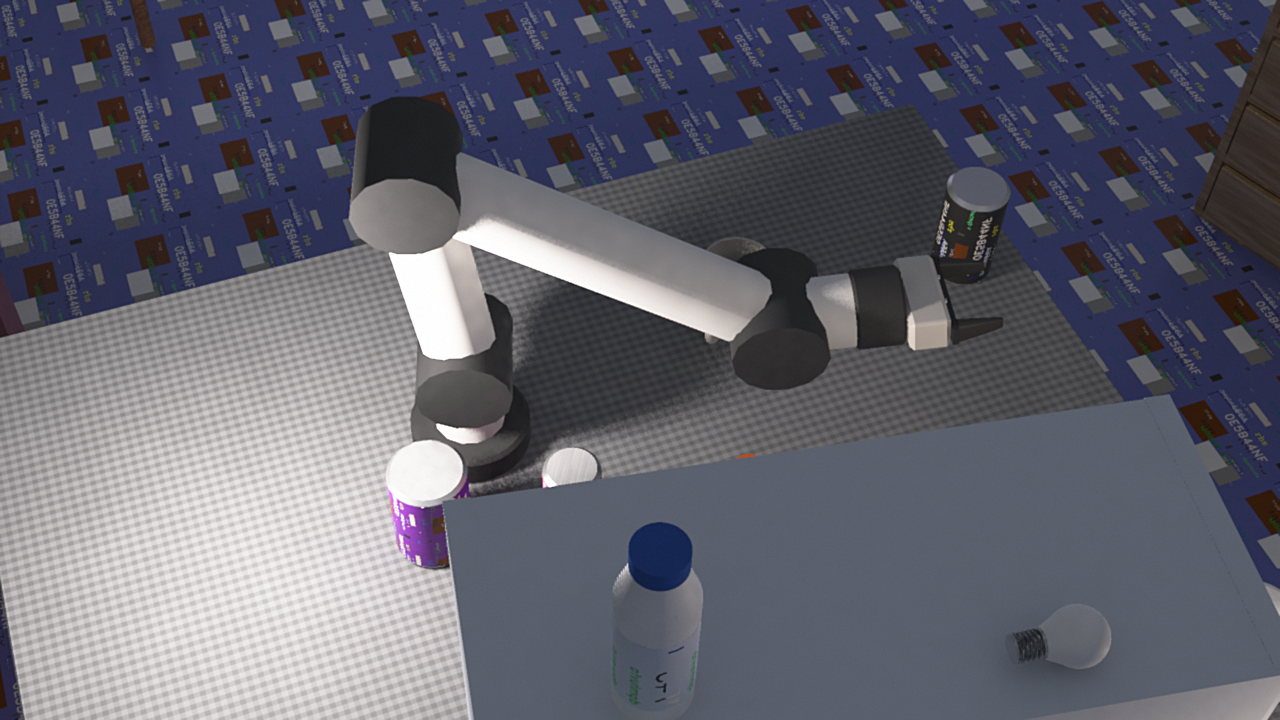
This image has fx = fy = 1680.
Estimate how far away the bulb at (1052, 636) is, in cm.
85.6
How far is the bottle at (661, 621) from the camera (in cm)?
80.2
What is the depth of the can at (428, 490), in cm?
164.0
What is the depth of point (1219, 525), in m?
0.95
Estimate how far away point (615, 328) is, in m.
1.78
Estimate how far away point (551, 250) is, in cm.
142.6
